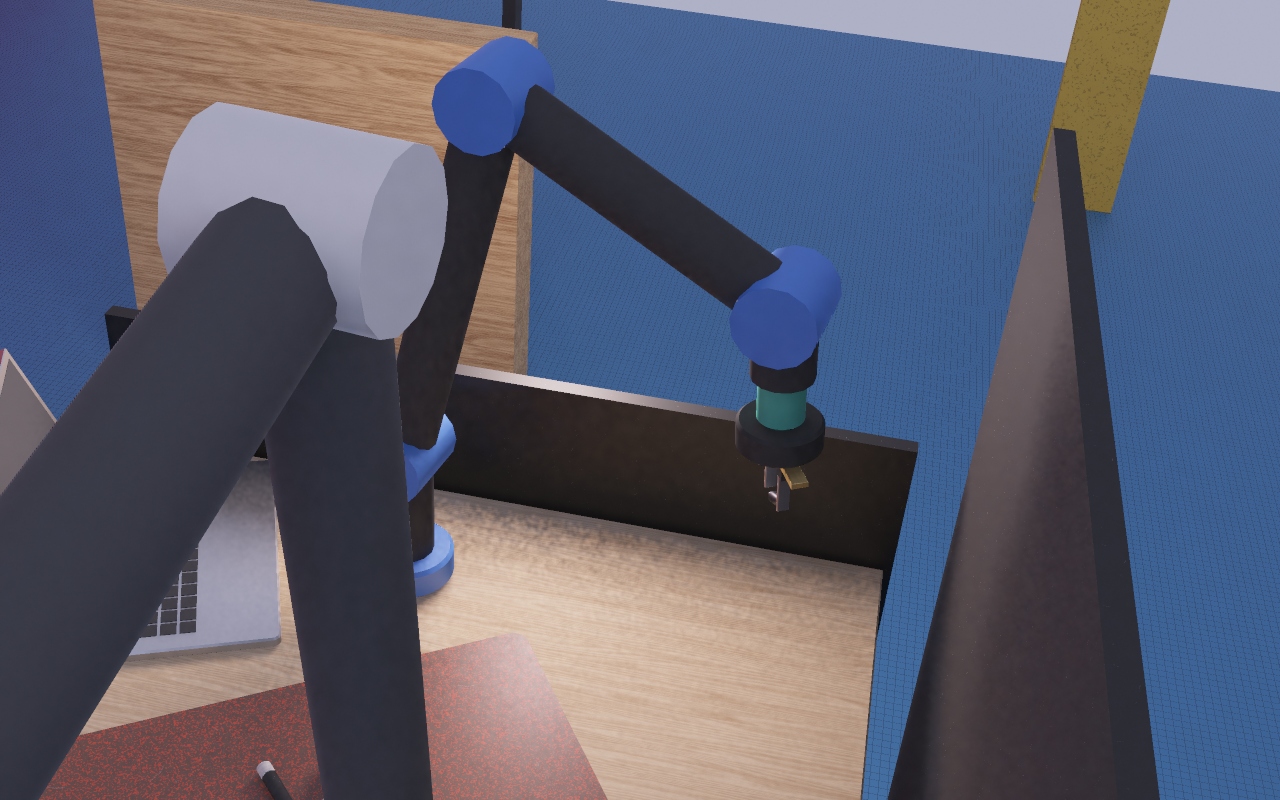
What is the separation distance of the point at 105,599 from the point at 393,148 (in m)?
0.263

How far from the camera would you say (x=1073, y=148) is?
4.304ft

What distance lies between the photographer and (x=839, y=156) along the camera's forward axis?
4.494m

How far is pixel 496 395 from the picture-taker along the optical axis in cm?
163.3

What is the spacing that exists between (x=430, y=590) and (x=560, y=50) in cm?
376.9

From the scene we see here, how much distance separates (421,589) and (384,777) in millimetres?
565

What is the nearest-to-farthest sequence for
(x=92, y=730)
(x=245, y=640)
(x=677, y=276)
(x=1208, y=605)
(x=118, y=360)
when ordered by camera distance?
1. (x=118, y=360)
2. (x=92, y=730)
3. (x=245, y=640)
4. (x=1208, y=605)
5. (x=677, y=276)

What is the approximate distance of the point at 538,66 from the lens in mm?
1252

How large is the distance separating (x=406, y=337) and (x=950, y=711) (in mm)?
626

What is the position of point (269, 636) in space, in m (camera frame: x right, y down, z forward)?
(-0.376, 0.240, 1.484)

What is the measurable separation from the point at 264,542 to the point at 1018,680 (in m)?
0.891

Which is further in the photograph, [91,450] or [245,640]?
[245,640]

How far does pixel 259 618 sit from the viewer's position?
4.934ft

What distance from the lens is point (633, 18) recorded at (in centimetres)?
536.7

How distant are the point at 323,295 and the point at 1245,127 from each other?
4827mm

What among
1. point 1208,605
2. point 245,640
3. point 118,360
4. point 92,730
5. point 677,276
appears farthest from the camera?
point 677,276

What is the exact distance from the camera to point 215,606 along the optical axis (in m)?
1.514

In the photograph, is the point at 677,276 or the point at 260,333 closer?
the point at 260,333

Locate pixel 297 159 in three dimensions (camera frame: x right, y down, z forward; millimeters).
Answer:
(-166, -117, 709)

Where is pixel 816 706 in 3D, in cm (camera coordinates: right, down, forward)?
(17.8, 30.9, 147.3)

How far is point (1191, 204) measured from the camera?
4387 mm

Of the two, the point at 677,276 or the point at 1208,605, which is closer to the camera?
the point at 1208,605

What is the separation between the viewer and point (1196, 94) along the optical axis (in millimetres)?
5134
